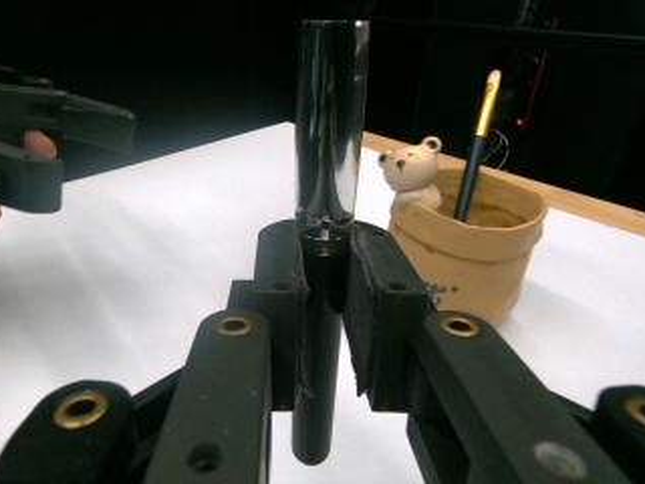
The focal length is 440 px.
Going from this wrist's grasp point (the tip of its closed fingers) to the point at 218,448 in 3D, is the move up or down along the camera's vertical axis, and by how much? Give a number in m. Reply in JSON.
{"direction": "down", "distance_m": 0.016}

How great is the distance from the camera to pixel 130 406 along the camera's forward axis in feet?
0.185

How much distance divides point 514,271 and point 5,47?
1.031m

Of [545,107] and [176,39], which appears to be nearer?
[176,39]

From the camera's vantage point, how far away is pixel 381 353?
79 millimetres

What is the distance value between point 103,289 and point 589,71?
5.810 feet

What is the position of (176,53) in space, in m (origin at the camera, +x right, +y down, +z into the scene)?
(-0.381, -0.492, 1.108)

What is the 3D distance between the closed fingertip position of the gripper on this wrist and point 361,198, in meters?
0.311

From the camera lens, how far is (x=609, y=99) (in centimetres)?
147.7

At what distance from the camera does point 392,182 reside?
0.775 feet

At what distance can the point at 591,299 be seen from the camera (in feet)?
0.969

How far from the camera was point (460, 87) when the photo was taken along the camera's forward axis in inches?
57.68

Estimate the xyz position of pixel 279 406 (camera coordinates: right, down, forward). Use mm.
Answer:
(-8, 29, 77)

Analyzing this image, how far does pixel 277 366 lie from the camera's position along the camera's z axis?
75 mm

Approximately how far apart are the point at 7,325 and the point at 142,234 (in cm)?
12.1

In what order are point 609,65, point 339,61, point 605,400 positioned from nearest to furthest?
1. point 605,400
2. point 339,61
3. point 609,65

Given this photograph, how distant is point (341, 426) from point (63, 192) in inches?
13.98

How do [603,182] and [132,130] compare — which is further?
[603,182]

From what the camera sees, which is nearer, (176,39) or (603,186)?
(176,39)

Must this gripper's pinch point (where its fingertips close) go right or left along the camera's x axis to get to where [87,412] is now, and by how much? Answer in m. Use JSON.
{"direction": "left", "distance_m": 0.031}

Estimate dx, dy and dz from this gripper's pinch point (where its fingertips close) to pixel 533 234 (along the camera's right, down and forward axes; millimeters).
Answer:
(103, -10, 110)

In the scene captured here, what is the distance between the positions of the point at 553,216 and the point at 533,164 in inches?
65.84

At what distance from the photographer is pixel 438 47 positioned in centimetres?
134.3

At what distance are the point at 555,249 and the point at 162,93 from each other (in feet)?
3.454

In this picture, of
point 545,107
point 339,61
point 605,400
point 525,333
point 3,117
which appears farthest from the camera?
point 545,107

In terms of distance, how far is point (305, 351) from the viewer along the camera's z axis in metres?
0.103

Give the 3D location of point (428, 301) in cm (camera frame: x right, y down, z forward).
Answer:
(1.8, 1.0, 7.7)
